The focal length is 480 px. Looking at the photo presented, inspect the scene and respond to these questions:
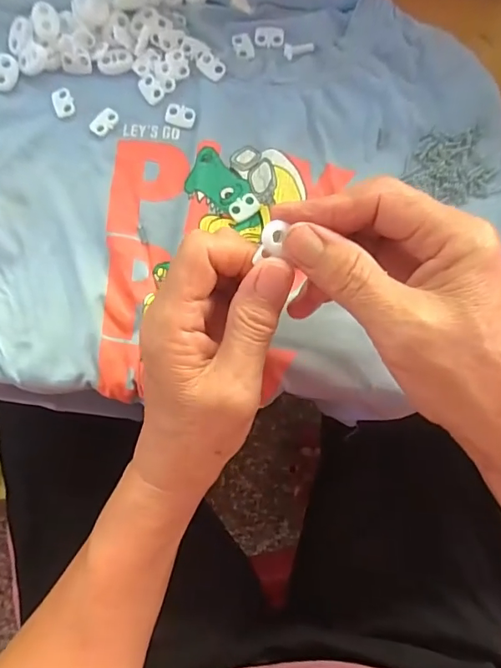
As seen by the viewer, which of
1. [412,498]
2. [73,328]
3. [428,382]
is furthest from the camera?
[412,498]

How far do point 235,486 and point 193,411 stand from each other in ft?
2.01

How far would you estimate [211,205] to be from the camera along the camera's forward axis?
29.5cm

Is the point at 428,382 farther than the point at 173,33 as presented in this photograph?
No

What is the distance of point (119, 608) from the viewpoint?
0.24m

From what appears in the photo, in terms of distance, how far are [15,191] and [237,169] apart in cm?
13.6

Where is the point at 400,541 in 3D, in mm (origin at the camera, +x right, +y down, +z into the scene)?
(116, 160, 373)

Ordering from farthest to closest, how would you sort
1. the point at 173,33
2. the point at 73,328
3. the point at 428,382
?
the point at 173,33 → the point at 73,328 → the point at 428,382

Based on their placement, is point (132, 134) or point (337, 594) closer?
point (132, 134)

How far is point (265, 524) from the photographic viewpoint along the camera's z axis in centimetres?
78.3

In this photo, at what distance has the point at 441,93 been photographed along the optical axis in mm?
307

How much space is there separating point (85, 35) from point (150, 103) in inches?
2.23

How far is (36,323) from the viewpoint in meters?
0.28

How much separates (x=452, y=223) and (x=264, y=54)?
0.20 metres

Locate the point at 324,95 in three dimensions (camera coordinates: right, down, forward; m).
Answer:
(0.047, -0.152, 0.307)

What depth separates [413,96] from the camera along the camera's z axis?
30.9cm

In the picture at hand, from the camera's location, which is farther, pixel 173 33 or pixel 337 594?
pixel 337 594

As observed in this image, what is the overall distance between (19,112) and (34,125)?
13 mm

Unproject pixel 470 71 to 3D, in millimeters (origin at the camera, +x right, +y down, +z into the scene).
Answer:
(139, -166, 305)

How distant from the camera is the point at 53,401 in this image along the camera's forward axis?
0.34 meters

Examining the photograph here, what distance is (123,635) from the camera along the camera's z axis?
248 millimetres

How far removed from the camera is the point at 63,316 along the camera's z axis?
28.4 cm

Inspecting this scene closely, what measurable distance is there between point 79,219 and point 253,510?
0.62 m
